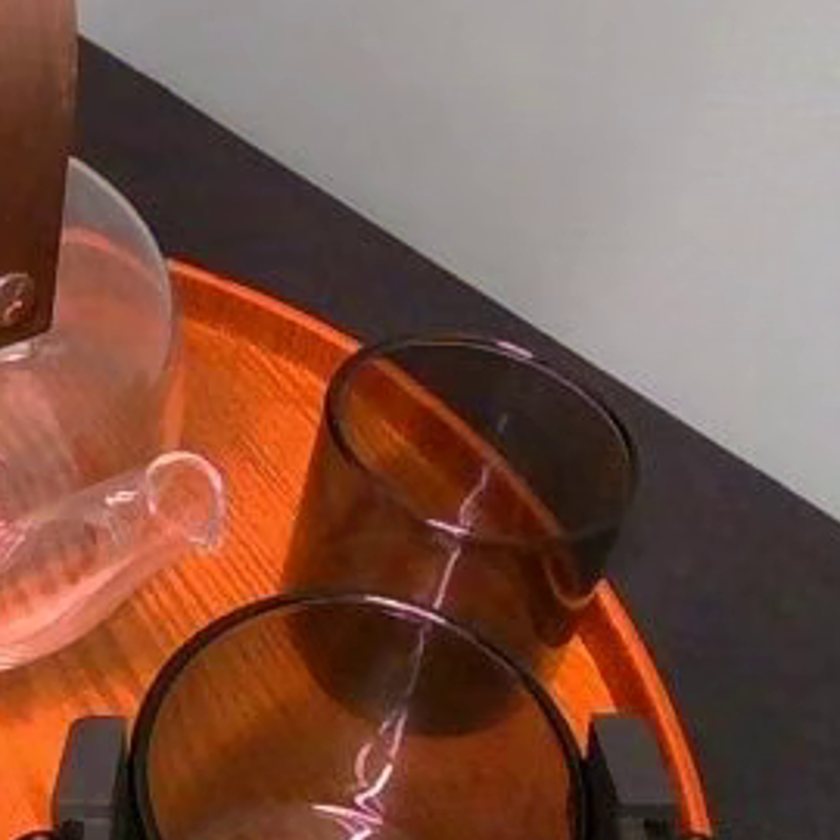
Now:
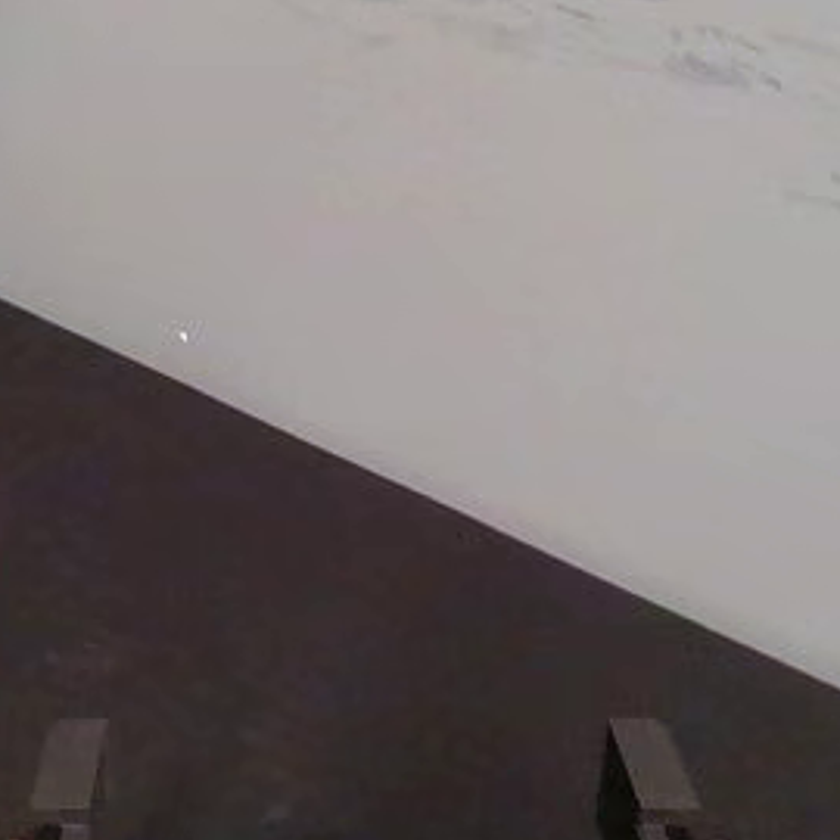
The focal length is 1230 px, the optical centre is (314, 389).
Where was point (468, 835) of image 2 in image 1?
out of view
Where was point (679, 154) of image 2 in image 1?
out of view
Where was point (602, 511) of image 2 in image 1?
out of view
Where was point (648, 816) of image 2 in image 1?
on the gripper
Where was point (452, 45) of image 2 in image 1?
out of view
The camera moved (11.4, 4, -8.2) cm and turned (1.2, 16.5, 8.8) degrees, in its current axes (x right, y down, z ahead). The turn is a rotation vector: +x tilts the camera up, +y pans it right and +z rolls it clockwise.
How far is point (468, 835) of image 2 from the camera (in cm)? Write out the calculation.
In image 1: out of view, so can't triangulate
Depth ≈ 31.0 cm
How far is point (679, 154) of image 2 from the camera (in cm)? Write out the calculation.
In image 1: out of view, so can't triangulate
Depth ≈ 36.3 cm
